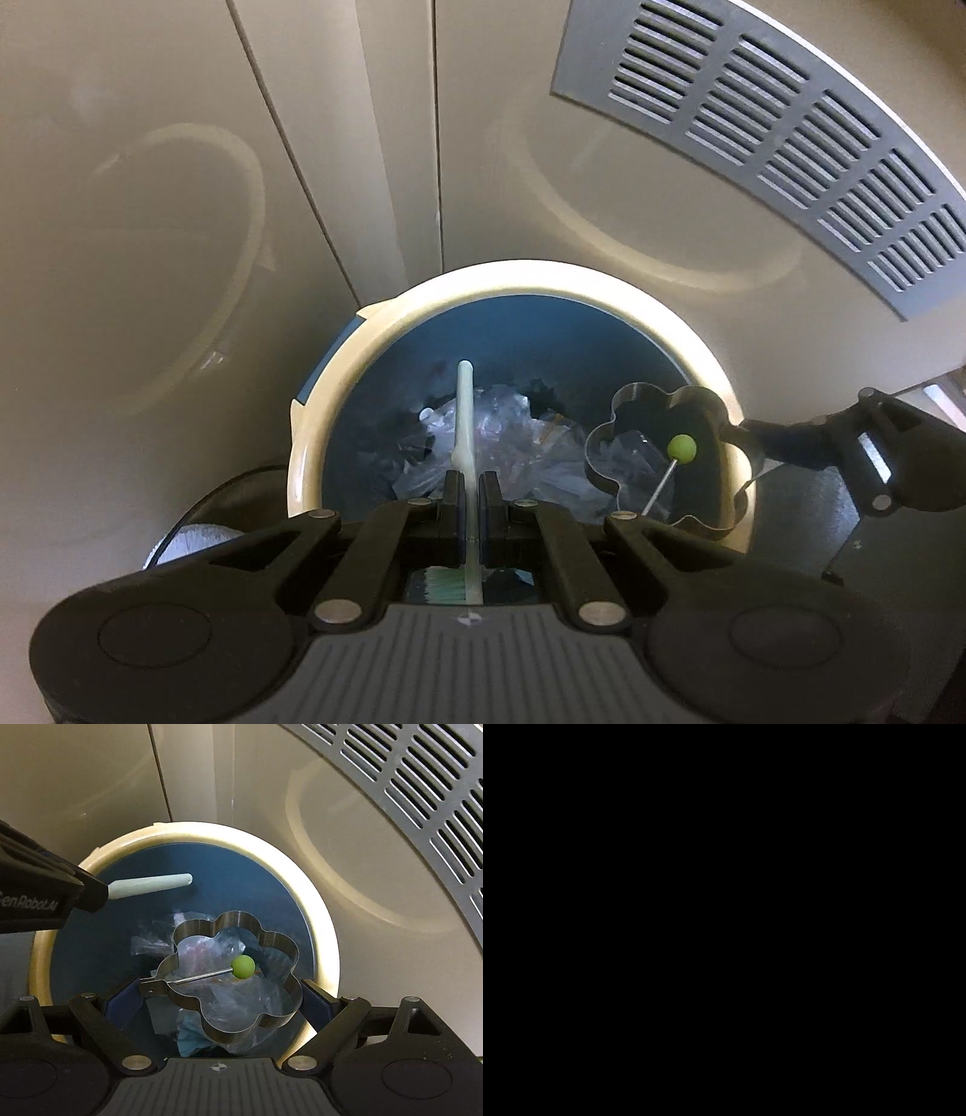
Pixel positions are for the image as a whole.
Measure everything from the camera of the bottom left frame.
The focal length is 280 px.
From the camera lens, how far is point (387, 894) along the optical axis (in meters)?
0.176

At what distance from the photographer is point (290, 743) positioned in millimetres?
177

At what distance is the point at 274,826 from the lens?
0.871 feet

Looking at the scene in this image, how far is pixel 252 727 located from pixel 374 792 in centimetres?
12.8

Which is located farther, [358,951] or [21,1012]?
[358,951]

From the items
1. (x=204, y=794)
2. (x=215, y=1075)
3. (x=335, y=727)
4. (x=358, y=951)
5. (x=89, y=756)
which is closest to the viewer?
(x=215, y=1075)

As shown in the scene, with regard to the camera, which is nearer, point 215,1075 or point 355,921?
point 215,1075

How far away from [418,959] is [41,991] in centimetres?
32.9

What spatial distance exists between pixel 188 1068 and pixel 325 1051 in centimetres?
3.4

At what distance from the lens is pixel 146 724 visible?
19.3 centimetres

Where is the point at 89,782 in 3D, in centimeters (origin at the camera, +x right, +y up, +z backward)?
(-13.4, 12.4, -20.4)

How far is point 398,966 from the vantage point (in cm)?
19.6

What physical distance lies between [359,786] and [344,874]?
78 millimetres

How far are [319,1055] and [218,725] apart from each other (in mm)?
285

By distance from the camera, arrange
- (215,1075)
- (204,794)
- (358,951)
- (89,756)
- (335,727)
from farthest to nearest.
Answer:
(204,794) > (358,951) > (89,756) > (335,727) > (215,1075)

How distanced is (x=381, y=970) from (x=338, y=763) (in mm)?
169

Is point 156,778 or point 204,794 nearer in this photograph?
point 156,778

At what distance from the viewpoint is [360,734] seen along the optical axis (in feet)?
0.401

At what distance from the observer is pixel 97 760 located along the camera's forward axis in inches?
7.53

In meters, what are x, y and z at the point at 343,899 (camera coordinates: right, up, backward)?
(0.087, 0.017, -0.227)

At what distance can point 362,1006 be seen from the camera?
3.44 inches

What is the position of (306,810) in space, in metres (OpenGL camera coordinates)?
(0.053, 0.087, -0.209)

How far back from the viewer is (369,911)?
20.3cm
